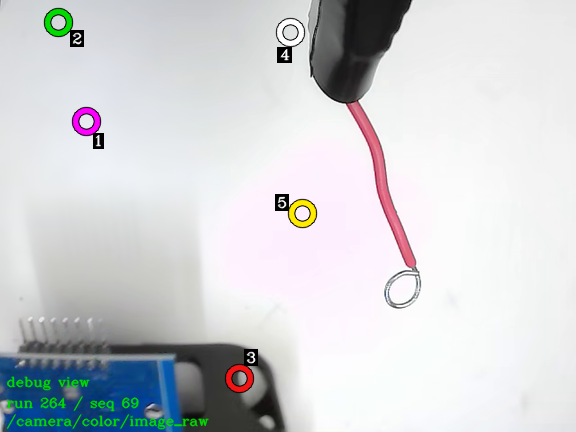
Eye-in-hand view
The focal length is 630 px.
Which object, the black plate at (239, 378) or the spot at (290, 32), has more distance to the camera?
black plate at (239, 378)
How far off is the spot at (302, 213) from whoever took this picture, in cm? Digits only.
32
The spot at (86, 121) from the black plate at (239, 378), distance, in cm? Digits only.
15
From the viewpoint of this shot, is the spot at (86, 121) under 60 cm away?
yes
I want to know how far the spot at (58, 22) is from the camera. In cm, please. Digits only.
26
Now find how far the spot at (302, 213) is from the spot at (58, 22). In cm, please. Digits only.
16
